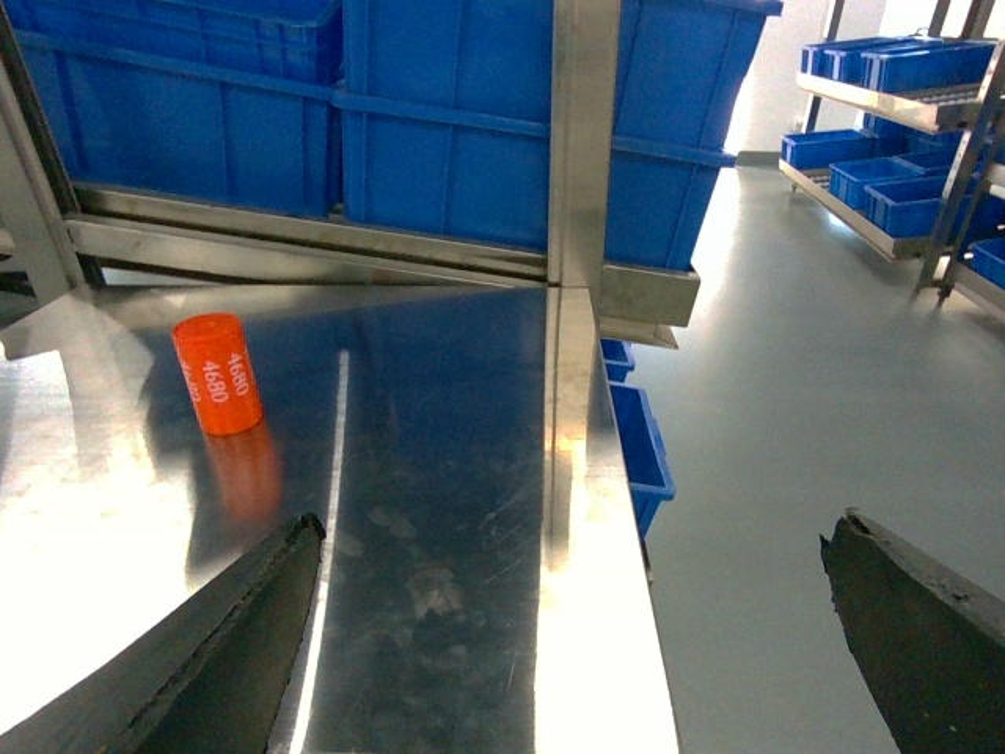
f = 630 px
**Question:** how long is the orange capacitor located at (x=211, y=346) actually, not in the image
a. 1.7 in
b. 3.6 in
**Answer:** b

